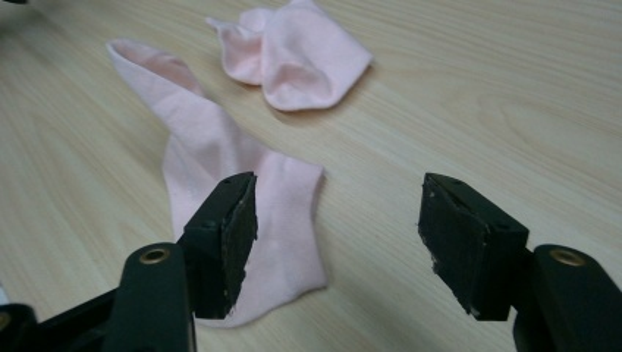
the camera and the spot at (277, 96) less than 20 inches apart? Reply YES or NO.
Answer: YES.
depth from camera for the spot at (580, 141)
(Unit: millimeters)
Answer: 169 millimeters.
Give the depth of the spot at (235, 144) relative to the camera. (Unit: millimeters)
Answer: 170 millimeters.
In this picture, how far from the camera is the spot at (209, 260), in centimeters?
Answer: 6.7 centimeters.
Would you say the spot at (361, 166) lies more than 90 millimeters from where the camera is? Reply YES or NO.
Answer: YES.
